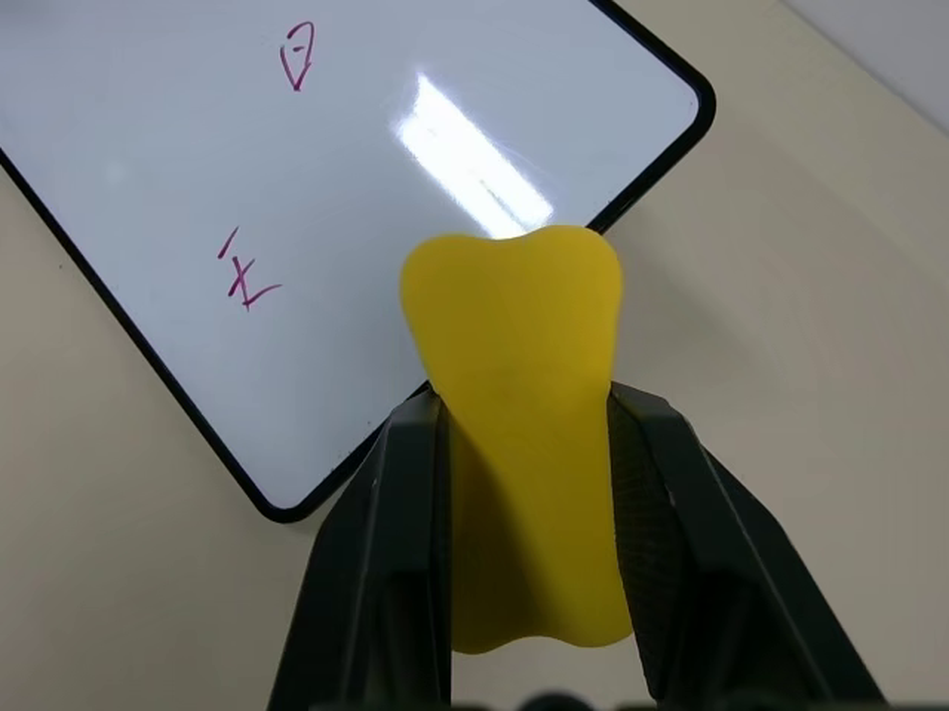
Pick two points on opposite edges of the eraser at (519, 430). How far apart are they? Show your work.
Physical size ≈ 6.3 cm
Opposite edges: (508, 238), (531, 636)
Size in pixels = √((531 - 508)² + (636 - 238)²) = 399 px
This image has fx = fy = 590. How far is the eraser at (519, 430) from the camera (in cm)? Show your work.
Depth = focal length × physical size / size in pixels = 590 × 6.3 / 399 = 9.3 cm
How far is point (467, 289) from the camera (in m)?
0.096
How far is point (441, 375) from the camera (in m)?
0.094
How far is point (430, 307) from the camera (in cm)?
9.6
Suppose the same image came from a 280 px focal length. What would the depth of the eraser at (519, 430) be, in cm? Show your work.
Depth = focal length × physical size / size in pixels = 280 × 6.3 / 399 = 4.4 cm
